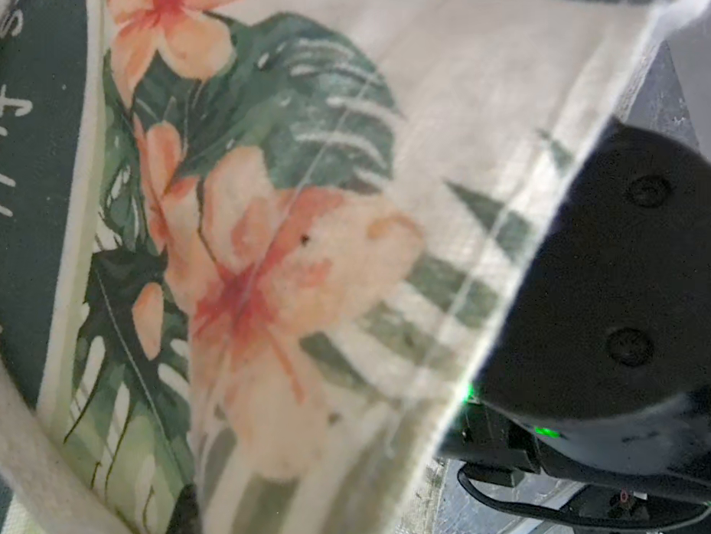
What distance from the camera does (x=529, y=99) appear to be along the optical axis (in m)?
0.069

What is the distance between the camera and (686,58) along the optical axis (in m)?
0.715

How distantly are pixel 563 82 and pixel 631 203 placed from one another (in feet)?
0.128

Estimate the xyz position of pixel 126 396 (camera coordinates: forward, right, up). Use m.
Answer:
(0.110, -0.052, -0.028)

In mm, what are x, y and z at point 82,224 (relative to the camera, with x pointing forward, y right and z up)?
(115, -67, 10)

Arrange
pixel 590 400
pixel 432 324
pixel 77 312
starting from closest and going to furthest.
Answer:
pixel 432 324 → pixel 590 400 → pixel 77 312

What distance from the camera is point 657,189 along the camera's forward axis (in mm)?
100

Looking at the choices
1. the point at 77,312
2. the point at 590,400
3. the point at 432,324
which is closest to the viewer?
the point at 432,324

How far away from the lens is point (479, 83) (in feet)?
0.233

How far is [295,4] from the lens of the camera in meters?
0.083

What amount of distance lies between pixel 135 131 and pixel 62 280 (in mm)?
45

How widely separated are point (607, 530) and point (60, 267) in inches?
20.48

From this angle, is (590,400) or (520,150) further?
(590,400)

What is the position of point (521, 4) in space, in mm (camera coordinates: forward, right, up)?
(75, 21, 33)

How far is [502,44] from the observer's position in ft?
0.238

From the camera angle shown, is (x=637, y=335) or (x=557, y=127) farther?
(x=637, y=335)

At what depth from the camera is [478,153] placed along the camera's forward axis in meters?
0.068

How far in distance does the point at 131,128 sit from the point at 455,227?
0.241 feet

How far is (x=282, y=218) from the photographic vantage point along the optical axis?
0.074 meters

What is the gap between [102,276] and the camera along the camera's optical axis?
11.2 centimetres

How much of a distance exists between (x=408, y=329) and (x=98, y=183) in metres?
0.084

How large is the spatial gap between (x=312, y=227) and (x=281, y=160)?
12mm
